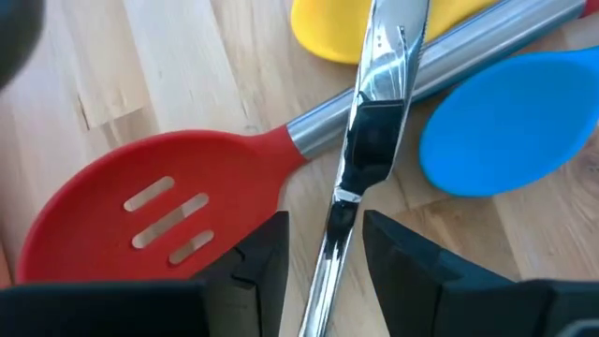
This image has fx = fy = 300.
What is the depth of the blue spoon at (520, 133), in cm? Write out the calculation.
Actual size ~ 4.4 cm
Opposite edges: (493, 65), (538, 178)
Size in the image = sqrt((538 - 493)**2 + (178 - 65)**2) = 122 px
Depth = focal length * actual size / size in the image = 300 * 4.4 / 122 = 10.8 cm
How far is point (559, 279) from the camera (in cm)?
11.9
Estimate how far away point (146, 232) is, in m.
0.146
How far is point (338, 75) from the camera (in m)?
0.132
